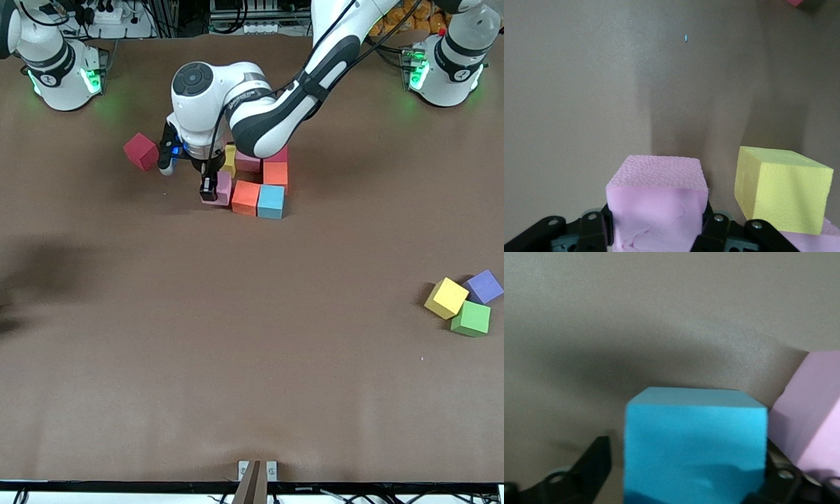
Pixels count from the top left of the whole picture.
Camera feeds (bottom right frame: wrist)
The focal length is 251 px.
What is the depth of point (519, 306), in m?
0.162
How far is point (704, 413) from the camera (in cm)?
10.4
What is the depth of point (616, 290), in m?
0.165
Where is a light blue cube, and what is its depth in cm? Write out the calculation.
Pixel: (695, 445)
Opposite edges: (624, 445), (766, 447)
Size in pixels = sqrt((766 - 624)**2 + (447 - 445)**2) = 142 px
Actual size ~ 6.0 cm
Distance = focal length * actual size / size in pixels = 251 * 6.0 / 142 = 10.6 cm
